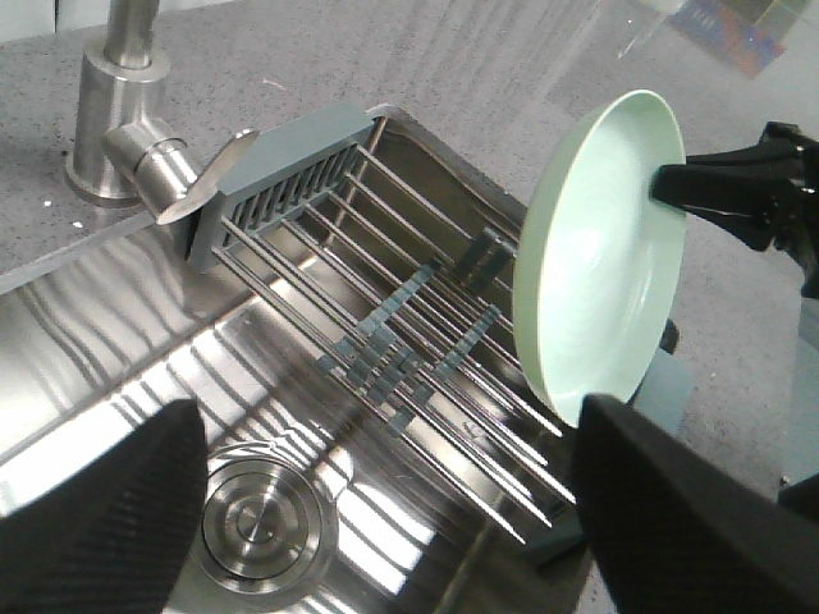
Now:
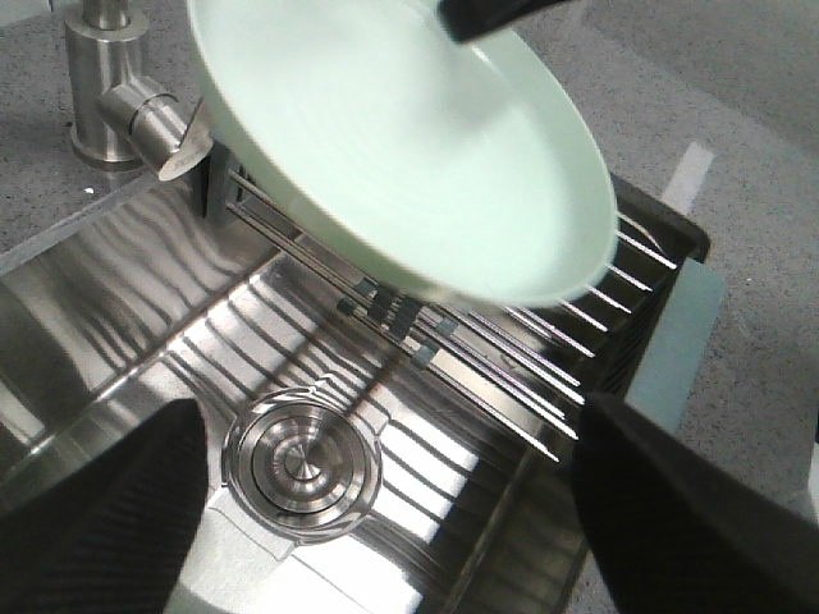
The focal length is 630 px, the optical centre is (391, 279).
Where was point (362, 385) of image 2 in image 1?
[322, 446]
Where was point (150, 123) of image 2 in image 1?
[157, 166]
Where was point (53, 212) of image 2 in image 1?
[38, 245]
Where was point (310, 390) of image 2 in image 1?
[269, 446]
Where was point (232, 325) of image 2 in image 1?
[192, 371]
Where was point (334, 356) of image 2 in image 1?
[295, 413]
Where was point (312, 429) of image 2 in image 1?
[269, 487]
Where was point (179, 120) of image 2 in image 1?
[188, 167]
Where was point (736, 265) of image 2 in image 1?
[702, 359]
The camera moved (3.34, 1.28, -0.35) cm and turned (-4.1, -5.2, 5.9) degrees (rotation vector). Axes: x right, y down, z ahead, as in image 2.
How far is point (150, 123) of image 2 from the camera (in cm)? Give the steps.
Match in image 1: (157, 166)
Lens distortion: small
With the camera's turn undone = (157, 166) rotated by (4.1, 5.2, -5.9) degrees = (205, 144)
Parallax in x = 205 - 150 = 55 px
Pixels from centre = 205 - 391 = -186 px
Depth = (focal length × move right - pixels from centre × move ahead) / parallax = (630 × 3.34 - (-186) × (-0.35)) / 55 = (2104.2 - 65.1) / 55 = 2039.1 / 55 = 37.1 cm
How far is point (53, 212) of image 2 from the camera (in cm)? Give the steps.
Match in image 1: (38, 245)
Lens distortion: small
With the camera's turn undone = (38, 245) rotated by (4.1, 5.2, -5.9) degrees = (105, 234)
Parallax in x = 105 - 53 = 52 px
Pixels from centre = 105 - 391 = -286 px
Depth = (focal length × move right - pixels from centre × move ahead) / parallax = (630 × 3.34 - (-286) × (-0.35)) / 52 = (2104.2 - 100.1) / 52 = 2004.1 / 52 = 38.5 cm
